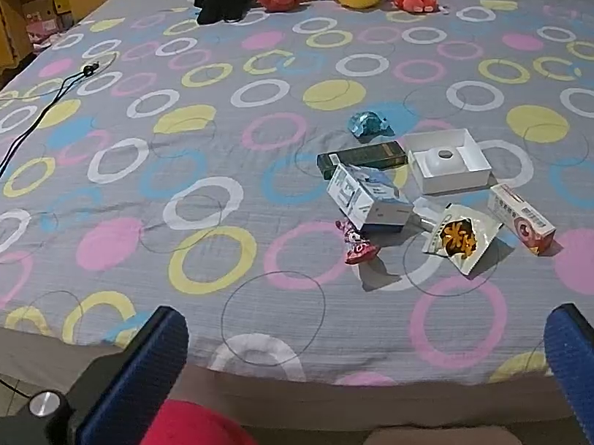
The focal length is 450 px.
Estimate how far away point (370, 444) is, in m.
0.528
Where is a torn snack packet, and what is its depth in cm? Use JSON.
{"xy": [464, 231], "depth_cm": 49.2}
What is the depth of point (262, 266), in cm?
48.8
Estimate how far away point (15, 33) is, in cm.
178.0
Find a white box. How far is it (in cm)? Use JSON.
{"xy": [448, 161], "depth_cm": 60.0}
